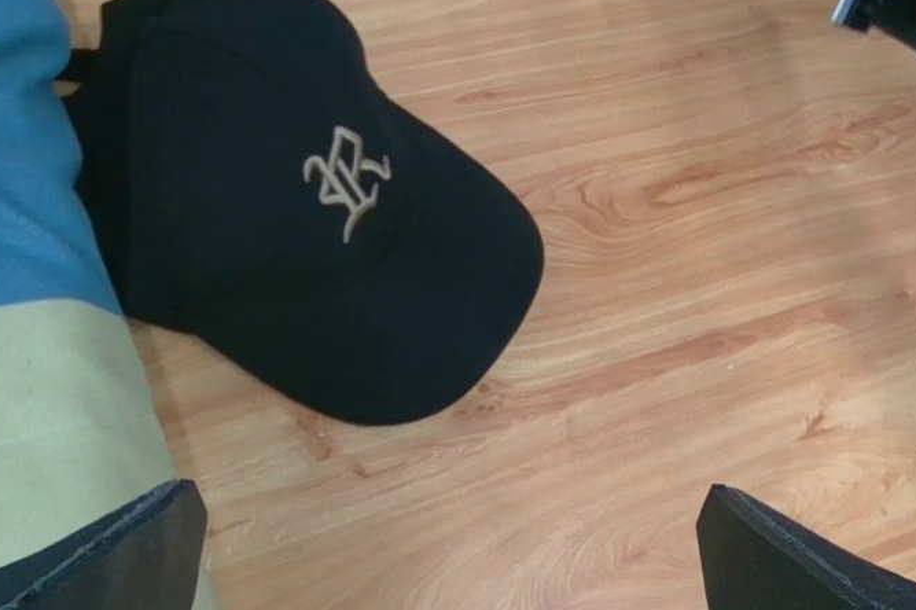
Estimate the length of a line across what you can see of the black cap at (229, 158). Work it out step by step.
Physical span ≈ 23.7 cm
Edge pixels: (103, 25), (457, 399)
Apparent span = √((457 − 103)² + (399 − 25)²) = 515 px
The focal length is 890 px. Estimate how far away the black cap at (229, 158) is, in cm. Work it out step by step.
Distance from the camera = focal length × physical span / apparent span = 890 × 23.7 / 515 = 41.0 cm
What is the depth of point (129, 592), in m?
0.117
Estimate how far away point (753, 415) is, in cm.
50.3
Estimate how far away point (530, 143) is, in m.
0.513
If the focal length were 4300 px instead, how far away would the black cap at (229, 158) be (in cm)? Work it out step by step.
Distance from the camera = focal length × physical span / apparent span = 4300 × 23.7 / 515 = 197.9 cm
